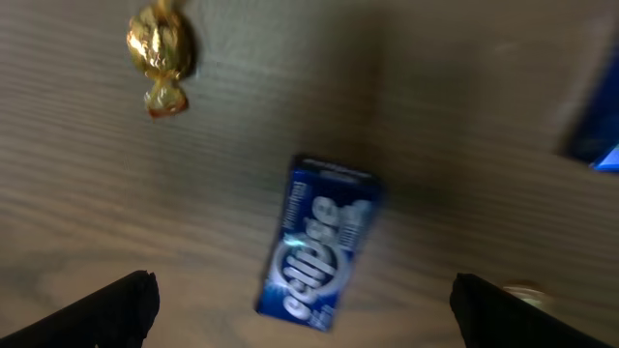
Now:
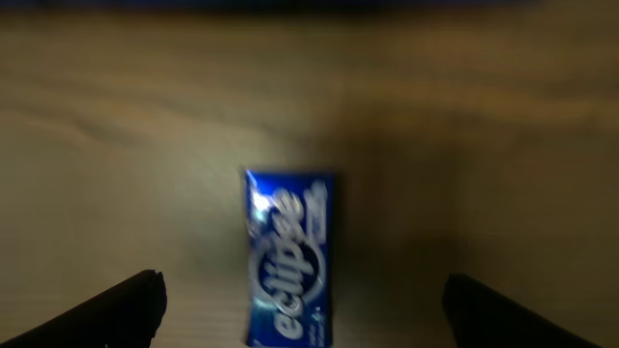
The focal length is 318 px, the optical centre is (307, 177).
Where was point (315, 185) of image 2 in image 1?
moved
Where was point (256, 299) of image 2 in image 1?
moved
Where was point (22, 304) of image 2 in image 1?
[281, 74]
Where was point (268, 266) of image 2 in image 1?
moved
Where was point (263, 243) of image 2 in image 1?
moved
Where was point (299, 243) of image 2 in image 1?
moved
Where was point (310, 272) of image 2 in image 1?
moved
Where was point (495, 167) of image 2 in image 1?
out of view
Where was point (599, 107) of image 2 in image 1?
out of view
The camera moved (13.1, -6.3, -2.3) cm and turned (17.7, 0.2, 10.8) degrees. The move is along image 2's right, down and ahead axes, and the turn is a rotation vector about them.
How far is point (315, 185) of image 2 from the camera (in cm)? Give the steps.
Same point in image 1: it moved, so can't triangulate
Depth by eye ≈ 13.1 cm
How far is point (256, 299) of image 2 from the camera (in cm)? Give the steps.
Same point in image 1: it moved, so can't triangulate
Depth by eye ≈ 13.1 cm
